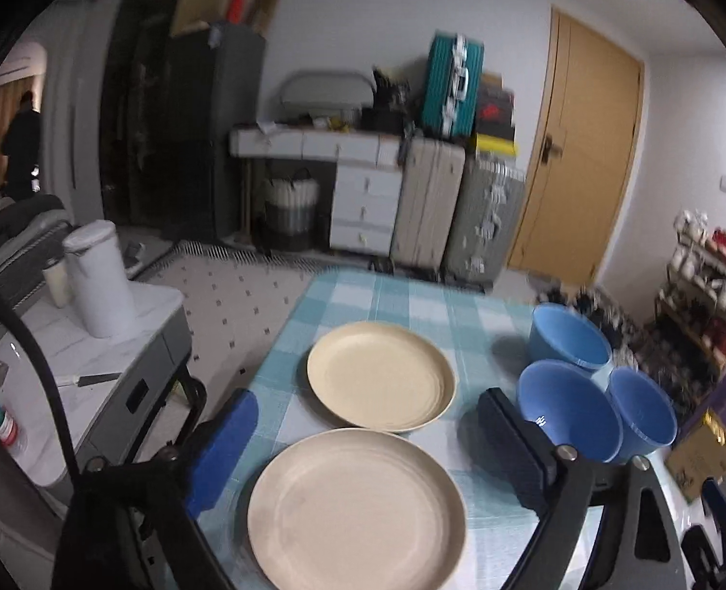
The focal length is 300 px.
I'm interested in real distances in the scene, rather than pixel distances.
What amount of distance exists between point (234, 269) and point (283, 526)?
57.17 inches

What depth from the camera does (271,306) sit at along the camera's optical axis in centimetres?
123.6

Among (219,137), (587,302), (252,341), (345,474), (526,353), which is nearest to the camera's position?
(345,474)

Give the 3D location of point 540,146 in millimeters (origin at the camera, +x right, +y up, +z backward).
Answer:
(1215, 1041, -1589)

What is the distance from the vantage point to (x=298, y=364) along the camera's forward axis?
1.291ft

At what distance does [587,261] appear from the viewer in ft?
6.357

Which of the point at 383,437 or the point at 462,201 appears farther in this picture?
the point at 462,201

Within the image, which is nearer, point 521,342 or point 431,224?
point 521,342

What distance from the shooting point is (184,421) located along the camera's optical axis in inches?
27.09

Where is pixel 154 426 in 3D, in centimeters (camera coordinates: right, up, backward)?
(-60.9, -37.3, -64.1)

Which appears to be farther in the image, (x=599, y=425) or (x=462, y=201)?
(x=462, y=201)

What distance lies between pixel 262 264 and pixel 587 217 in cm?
234.9

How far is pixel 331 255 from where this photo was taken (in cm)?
175.6

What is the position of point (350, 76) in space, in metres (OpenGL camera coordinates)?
(-0.085, 1.380, -1.494)

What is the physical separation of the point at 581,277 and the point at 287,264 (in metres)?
2.303

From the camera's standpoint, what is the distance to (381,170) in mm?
1427

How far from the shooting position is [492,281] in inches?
64.02

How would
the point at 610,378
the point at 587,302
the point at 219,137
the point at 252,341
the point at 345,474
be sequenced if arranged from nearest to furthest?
the point at 345,474
the point at 610,378
the point at 252,341
the point at 219,137
the point at 587,302

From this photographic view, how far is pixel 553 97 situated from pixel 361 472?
2320 millimetres

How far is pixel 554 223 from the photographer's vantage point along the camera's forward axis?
6.063 feet

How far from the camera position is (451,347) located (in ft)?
1.543

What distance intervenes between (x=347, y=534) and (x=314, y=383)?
0.187 metres

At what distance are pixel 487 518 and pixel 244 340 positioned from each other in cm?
99.3
